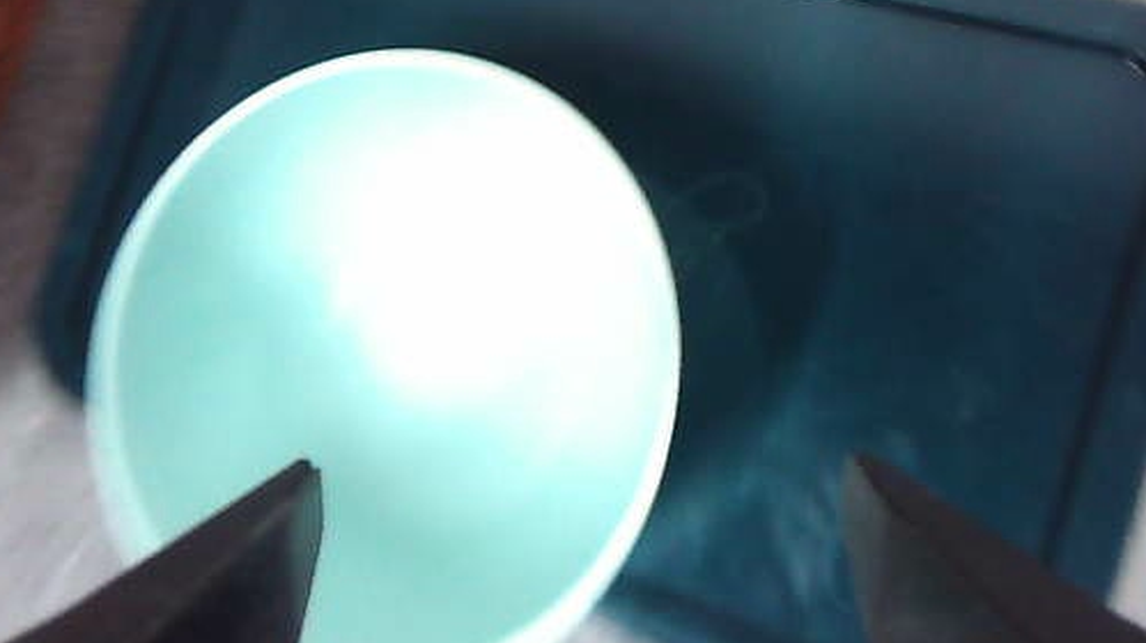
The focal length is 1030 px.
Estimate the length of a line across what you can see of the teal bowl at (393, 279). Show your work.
Actual size ≈ 12.3 cm
Edge pixels: (170, 165), (613, 575)
Size in pixels = √((613 - 170)² + (575 - 165)²) = 604 px
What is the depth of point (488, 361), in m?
0.25
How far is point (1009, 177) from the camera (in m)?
0.22
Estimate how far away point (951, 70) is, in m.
0.23
